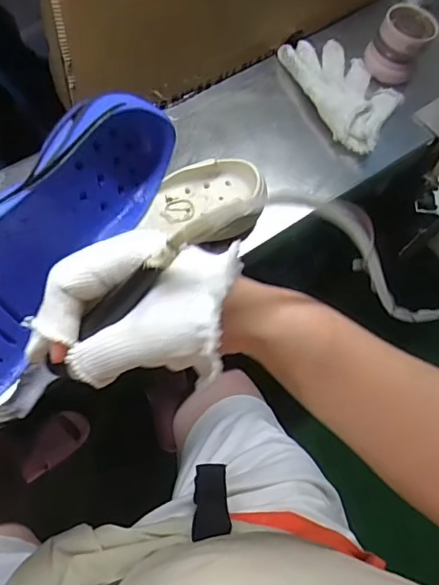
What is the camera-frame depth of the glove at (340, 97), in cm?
65.5
